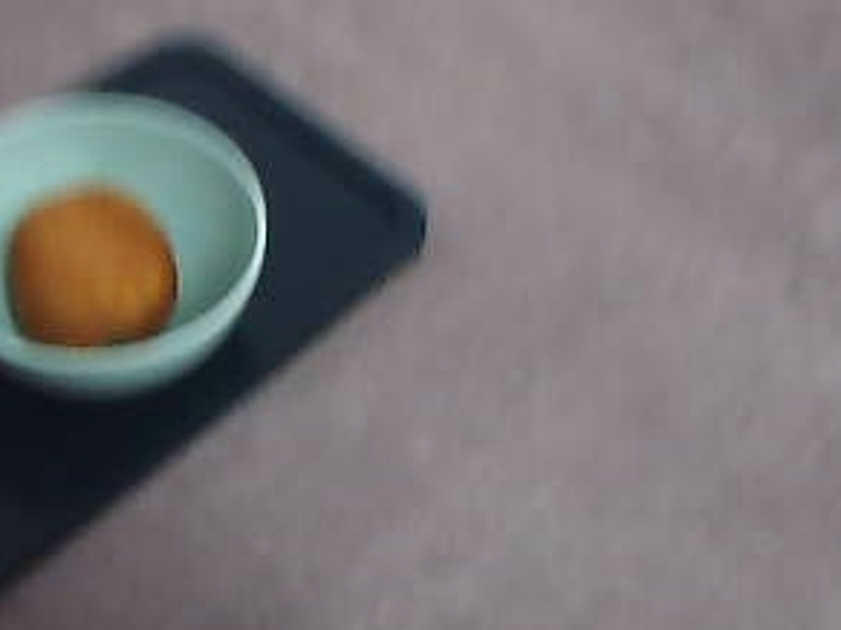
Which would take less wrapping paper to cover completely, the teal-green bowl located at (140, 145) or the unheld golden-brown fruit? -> the unheld golden-brown fruit
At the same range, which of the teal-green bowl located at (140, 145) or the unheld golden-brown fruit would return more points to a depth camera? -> the teal-green bowl
